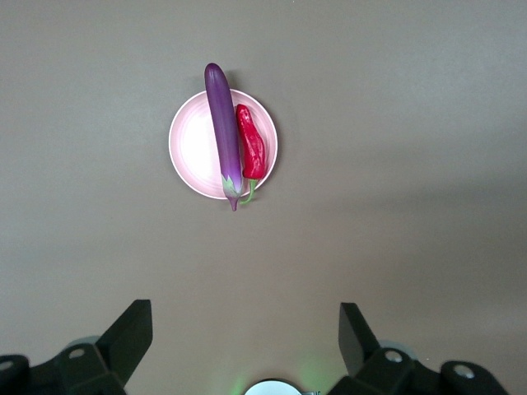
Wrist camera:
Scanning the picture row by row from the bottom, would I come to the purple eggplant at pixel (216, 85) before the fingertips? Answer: no
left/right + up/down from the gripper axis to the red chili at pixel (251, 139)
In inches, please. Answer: left: 0.6 in, up: 5.3 in
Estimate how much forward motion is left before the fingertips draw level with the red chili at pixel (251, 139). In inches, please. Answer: 15.8 in
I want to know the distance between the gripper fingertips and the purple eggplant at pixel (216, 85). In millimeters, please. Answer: 437 mm
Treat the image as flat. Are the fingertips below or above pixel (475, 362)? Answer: above
